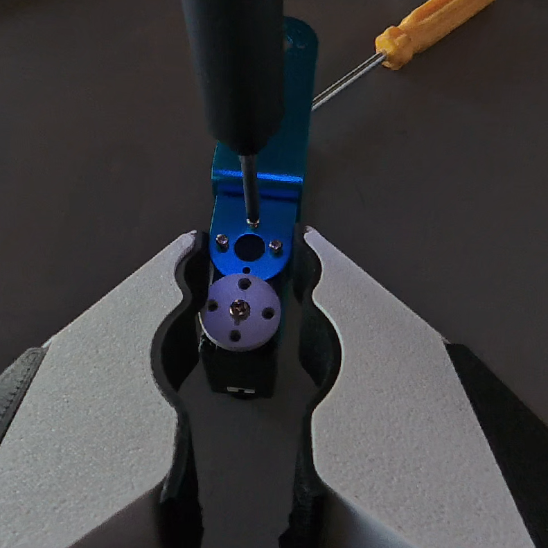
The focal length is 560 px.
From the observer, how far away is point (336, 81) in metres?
0.242

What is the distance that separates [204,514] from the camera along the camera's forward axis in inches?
6.44

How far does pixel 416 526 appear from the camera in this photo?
2.61 inches

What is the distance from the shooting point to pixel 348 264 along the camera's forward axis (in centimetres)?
11.8

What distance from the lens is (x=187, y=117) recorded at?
0.233 meters

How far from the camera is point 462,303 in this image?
0.642 ft
